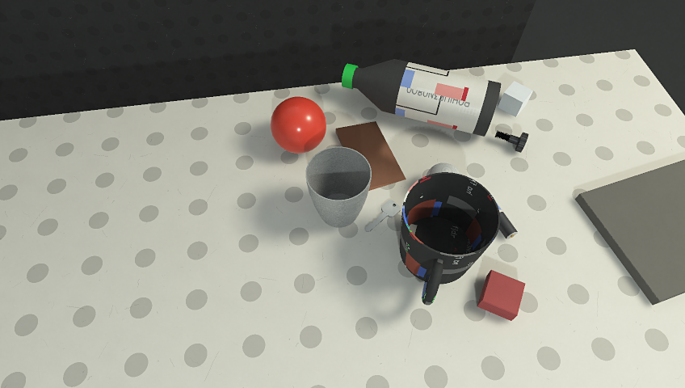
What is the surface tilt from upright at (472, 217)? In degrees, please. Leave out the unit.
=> 4
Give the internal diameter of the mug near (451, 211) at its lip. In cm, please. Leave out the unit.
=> 8.6
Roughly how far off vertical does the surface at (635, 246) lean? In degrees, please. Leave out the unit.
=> 90
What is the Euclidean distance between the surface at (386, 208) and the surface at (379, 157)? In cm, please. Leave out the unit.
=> 7.3
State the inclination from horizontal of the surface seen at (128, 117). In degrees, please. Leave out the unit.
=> 0
